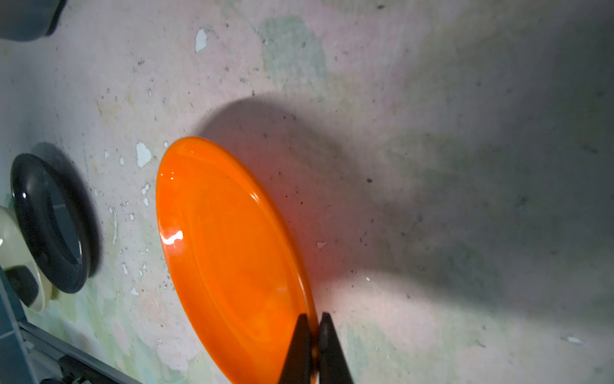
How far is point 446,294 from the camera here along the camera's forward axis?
0.345 ft

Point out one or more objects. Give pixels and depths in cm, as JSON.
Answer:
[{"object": "orange plate", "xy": [229, 239], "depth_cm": 13.6}]

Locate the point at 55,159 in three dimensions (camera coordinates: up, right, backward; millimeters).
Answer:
(44, -283, -238)

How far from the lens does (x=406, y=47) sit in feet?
0.30

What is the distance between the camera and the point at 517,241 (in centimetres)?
9.0

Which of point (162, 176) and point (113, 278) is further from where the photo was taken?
point (113, 278)

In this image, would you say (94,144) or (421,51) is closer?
(421,51)

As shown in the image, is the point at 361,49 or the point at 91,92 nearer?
the point at 361,49

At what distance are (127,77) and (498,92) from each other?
0.23 meters

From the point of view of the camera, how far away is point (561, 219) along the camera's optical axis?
83mm

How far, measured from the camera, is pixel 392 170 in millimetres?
104

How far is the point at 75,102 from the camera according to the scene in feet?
0.66

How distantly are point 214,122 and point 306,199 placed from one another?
0.08 metres

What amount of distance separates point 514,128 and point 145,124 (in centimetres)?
22.6

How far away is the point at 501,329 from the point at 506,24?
118 mm

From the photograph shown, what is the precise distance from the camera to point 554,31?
75 mm

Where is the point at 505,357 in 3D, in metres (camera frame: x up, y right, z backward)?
(-0.068, 0.090, -0.100)

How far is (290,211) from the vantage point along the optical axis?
13.1 cm
